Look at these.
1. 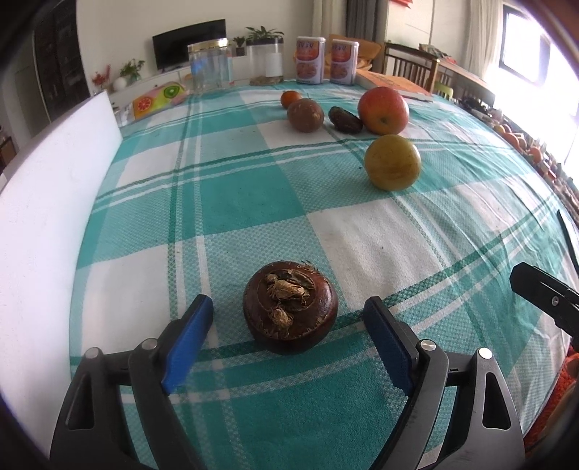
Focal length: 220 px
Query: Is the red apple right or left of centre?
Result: right
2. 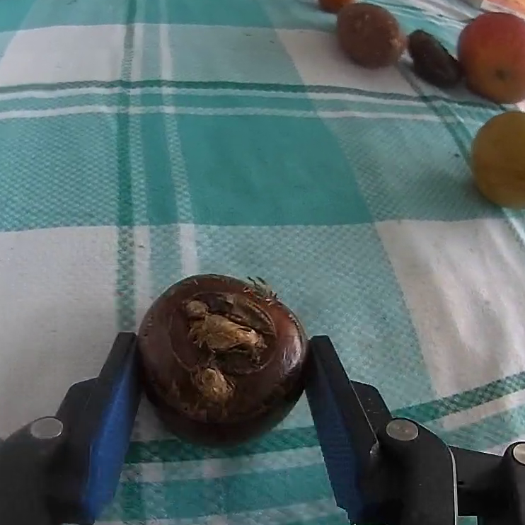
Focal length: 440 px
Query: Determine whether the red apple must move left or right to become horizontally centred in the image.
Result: left
